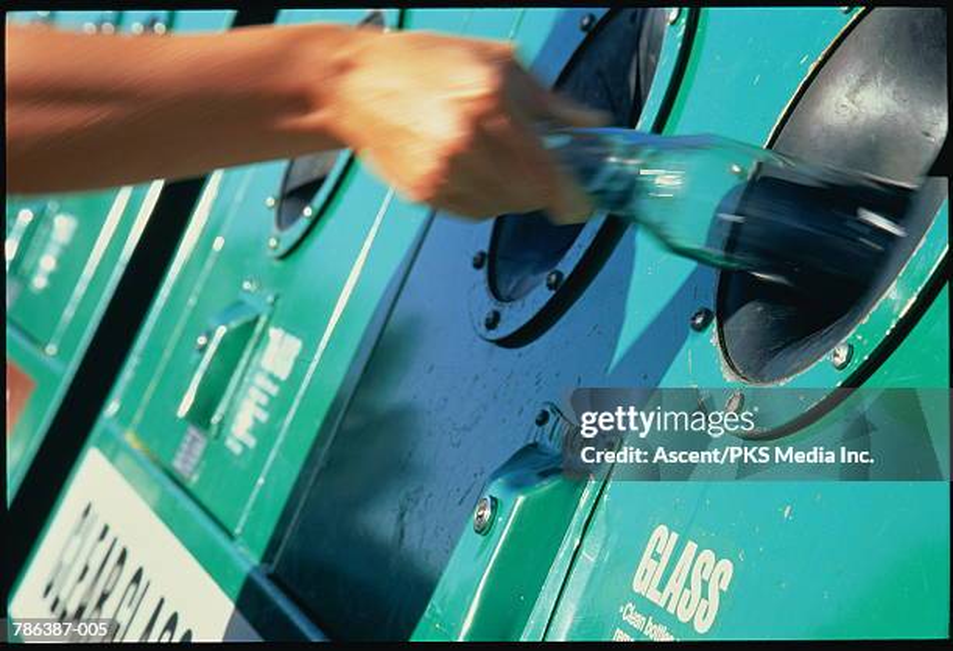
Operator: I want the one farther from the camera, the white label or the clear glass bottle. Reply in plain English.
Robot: Looking at the white label and the clear glass bottle, the one further back is the white label.
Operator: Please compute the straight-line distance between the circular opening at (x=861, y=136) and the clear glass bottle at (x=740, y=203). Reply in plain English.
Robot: The direct distance between the circular opening at (x=861, y=136) and the clear glass bottle at (x=740, y=203) works out to 0.10 m.
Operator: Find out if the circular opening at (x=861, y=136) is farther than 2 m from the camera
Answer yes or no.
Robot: No
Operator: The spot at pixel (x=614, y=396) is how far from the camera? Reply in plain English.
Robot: From the viewpoint of this photo, the spot at pixel (x=614, y=396) is 1.73 m away.
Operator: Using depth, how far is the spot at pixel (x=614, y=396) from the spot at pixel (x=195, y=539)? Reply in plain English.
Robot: Measured point to point, the spot at pixel (x=614, y=396) and the spot at pixel (x=195, y=539) are 0.62 m apart.
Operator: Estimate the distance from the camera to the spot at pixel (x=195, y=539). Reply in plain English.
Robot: The depth of the spot at pixel (x=195, y=539) is 2.21 m.
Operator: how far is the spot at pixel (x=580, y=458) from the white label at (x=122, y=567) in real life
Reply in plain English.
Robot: The 3D distance between the white label at (x=122, y=567) and the spot at pixel (x=580, y=458) comes to 0.73 m.
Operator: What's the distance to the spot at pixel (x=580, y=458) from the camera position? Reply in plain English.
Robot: The estimated depth of the spot at pixel (x=580, y=458) from the camera is 1.74 m.
